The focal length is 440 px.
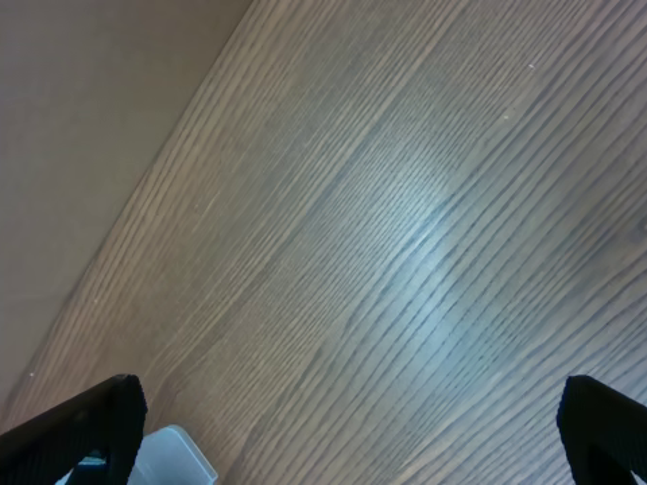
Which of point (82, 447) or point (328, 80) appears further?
point (328, 80)

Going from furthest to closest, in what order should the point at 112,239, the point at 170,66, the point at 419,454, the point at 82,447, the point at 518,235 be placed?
1. the point at 112,239
2. the point at 170,66
3. the point at 419,454
4. the point at 518,235
5. the point at 82,447

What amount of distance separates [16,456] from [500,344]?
0.332 metres

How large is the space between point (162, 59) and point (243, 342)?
0.870 ft

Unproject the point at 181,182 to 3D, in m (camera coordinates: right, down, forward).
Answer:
(-0.141, -0.060, 0.443)

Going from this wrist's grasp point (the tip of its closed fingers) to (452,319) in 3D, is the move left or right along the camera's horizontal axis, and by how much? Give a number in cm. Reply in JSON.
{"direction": "right", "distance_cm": 10.0}

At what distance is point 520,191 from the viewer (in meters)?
0.326

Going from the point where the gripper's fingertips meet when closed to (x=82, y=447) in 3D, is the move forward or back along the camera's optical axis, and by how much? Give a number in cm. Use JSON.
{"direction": "back", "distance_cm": 1.7}

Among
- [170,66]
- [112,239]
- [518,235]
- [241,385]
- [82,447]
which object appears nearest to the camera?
[82,447]

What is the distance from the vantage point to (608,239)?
0.305 metres

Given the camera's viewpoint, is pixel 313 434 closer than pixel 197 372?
Yes

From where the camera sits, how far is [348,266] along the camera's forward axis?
0.381m

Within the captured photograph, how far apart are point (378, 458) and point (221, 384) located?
0.544ft

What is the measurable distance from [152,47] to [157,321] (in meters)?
0.264

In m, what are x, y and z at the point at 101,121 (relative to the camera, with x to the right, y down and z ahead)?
(-0.190, -0.104, 0.383)

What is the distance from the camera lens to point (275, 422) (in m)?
0.415

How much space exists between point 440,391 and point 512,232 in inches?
5.59

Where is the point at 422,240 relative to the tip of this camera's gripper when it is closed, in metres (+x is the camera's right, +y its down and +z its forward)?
(0.077, -0.036, 0.261)

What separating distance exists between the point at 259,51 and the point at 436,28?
6.33 inches

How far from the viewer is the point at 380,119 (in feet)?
1.197

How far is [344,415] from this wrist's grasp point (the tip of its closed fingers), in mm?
317

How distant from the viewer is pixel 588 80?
306 mm

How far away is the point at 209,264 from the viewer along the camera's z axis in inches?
17.13

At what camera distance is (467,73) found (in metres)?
0.337

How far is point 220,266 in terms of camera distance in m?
0.430

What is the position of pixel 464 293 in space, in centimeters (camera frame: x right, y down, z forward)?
(11.3, 4.1, 34.5)

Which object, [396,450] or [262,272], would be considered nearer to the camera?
[396,450]
